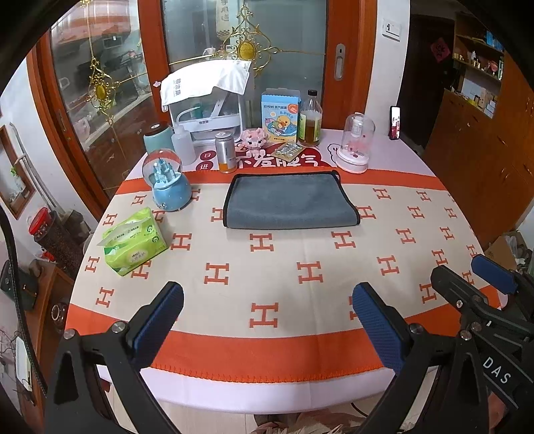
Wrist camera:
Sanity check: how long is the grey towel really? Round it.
12 inches

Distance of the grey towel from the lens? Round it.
19 inches

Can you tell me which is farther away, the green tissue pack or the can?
the can

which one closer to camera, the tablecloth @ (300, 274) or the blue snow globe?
the tablecloth

